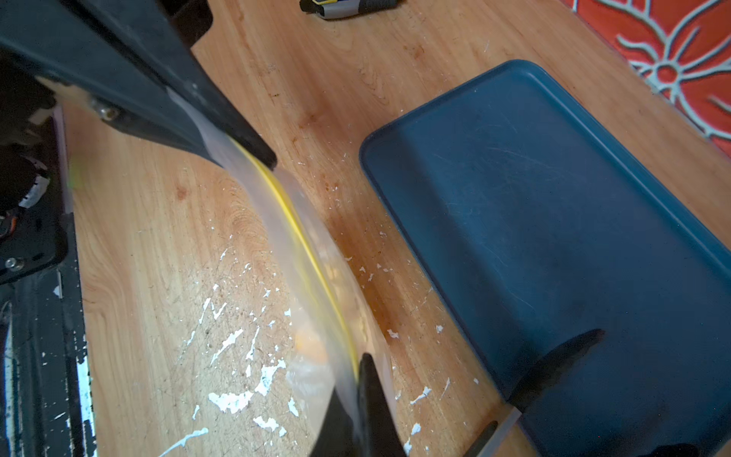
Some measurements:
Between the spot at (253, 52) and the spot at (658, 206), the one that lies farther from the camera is the spot at (253, 52).
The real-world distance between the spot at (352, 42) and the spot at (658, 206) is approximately forty-one centimetres.
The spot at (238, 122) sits nine centimetres from the camera.
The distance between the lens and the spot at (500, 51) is thirty-six centimetres.
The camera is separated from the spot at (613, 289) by twenty-five centimetres.
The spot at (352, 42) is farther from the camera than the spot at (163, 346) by twelve centimetres.
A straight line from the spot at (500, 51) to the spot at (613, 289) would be thirty-one centimetres long.
